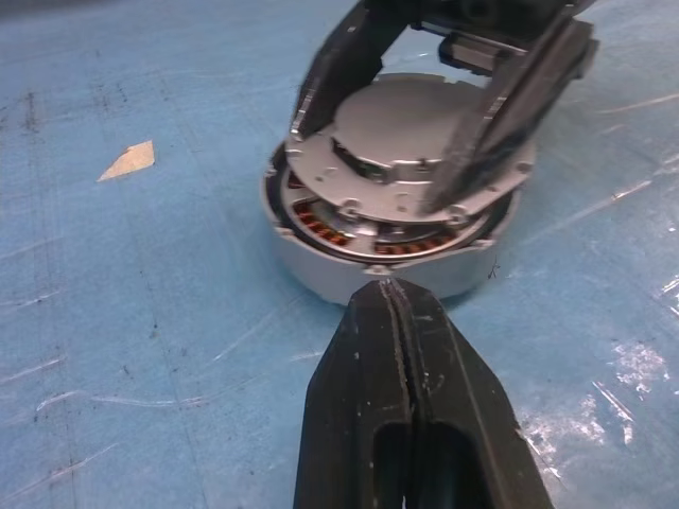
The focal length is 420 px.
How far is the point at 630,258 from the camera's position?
15.7cm

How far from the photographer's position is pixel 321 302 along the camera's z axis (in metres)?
0.154

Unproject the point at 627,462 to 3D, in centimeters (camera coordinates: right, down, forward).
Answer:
(7.8, 5.5, 11.1)

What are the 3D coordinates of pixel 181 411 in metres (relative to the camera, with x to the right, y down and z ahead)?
(-0.048, 0.048, 0.129)

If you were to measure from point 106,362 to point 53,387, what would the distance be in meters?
0.017

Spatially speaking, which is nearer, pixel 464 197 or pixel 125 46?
pixel 464 197

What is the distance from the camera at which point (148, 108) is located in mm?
262

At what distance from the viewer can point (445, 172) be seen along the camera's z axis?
5.00 inches

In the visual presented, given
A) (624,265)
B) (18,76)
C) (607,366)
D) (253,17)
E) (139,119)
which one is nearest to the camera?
(607,366)

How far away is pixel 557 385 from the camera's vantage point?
12.7 centimetres

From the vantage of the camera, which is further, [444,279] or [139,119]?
[139,119]

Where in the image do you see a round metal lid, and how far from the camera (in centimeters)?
(408, 137), 14.4 centimeters

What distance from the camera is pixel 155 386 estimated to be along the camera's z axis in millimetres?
136

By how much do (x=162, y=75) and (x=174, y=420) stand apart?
254mm

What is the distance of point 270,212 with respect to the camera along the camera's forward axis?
0.149 metres

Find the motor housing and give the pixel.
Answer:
(365, 265)

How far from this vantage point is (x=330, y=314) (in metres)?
0.150

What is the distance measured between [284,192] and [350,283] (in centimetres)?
4.3

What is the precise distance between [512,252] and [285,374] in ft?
0.320
